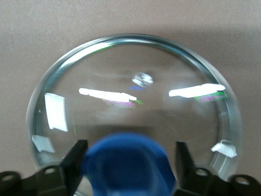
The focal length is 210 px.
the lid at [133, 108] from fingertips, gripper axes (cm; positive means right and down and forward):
[+0, -4, +1]
